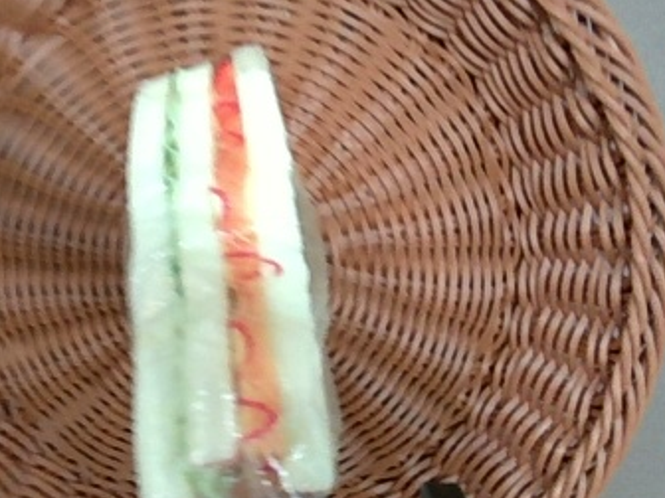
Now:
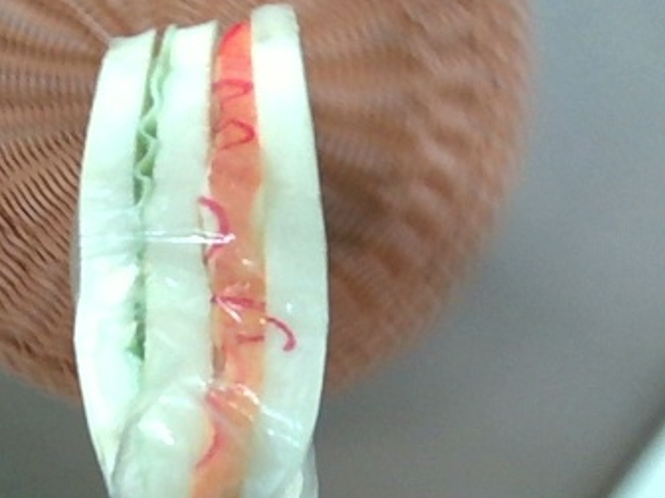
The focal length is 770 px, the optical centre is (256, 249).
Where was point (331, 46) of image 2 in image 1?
[419, 224]
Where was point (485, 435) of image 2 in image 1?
out of view
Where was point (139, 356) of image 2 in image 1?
moved
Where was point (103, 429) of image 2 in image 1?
moved
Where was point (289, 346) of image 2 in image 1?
moved
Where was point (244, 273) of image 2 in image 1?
moved
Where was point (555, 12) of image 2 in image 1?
hidden
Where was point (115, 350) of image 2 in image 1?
moved
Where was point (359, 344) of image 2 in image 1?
out of view
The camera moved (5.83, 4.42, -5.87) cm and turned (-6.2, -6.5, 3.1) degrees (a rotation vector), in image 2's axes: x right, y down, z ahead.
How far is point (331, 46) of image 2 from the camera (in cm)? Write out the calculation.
Match in image 1: (419, 224)
Lens distortion: small
With the camera's turn undone = (419, 224) rotated by (6.2, 6.5, -3.1) degrees = (511, 126)
Shift in x = 511 - 331 = 180 px
Pixels from centre = 511 - 256 = 255 px
Depth = (focal length * move right - pixels from centre * move ahead) / shift = (770 * 5.83 - 255 * (-5.87)) / 180 = (4489.1 - (-1496.85)) / 180 = 5985.95 / 180 = 33.3 cm
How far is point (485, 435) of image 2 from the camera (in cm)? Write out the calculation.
Match in image 1: out of view, so can't triangulate
Estimated depth ~ 39.1 cm
